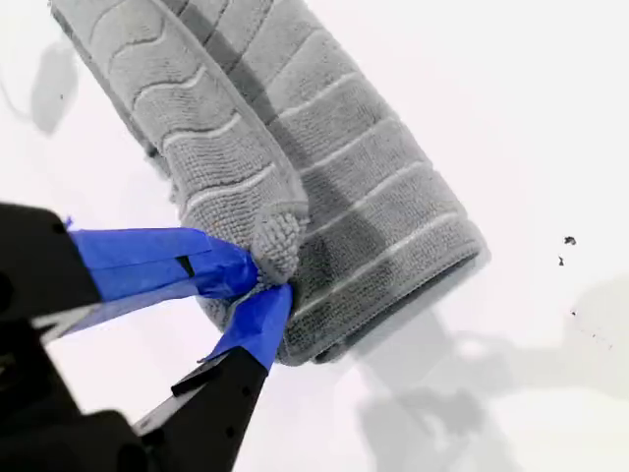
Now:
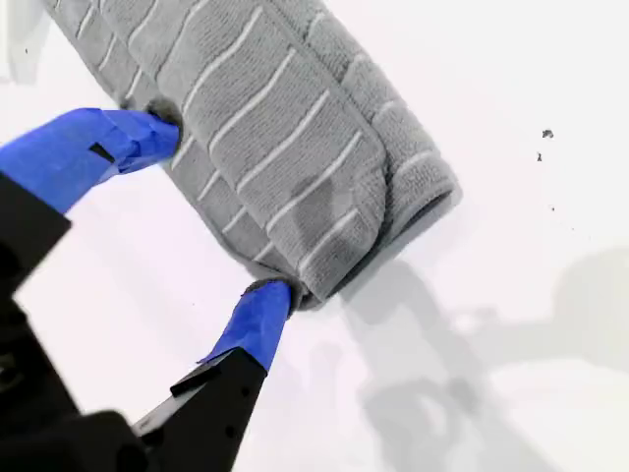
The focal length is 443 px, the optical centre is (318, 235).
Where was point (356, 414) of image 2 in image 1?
out of view
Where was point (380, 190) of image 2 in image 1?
moved
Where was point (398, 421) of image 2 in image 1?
out of view
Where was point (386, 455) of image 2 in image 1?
out of view
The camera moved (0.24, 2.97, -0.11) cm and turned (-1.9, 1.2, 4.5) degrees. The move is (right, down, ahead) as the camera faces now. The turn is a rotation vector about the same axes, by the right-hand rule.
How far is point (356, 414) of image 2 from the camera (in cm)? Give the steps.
Match in image 1: out of view, so can't triangulate
Depth ≈ 23.8 cm
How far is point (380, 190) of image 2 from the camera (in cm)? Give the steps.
Match in image 1: it moved, so can't triangulate
Depth ≈ 18.4 cm
